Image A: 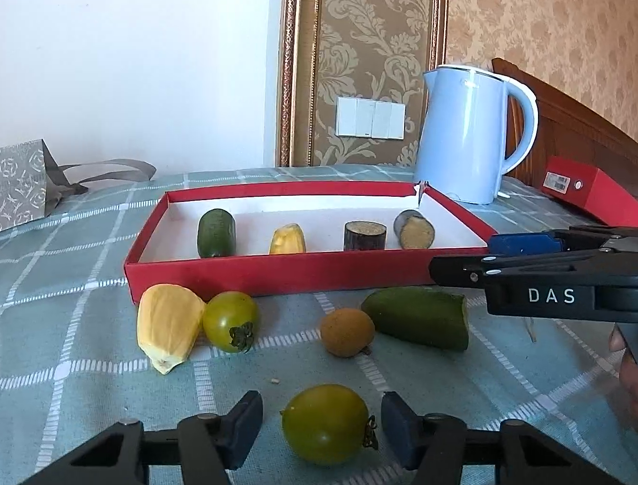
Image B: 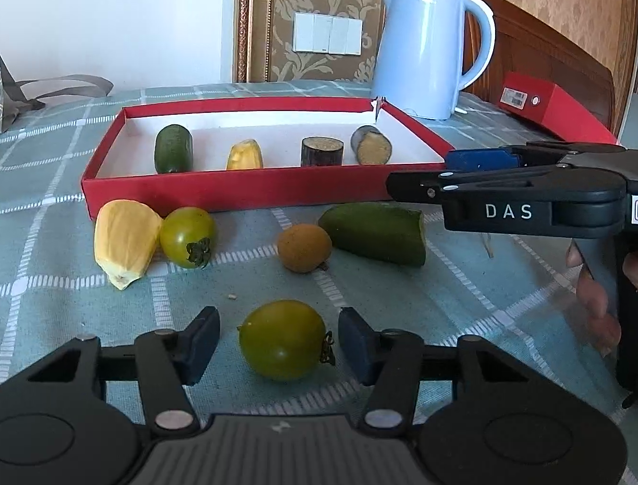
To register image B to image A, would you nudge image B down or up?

Down

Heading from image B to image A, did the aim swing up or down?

Up

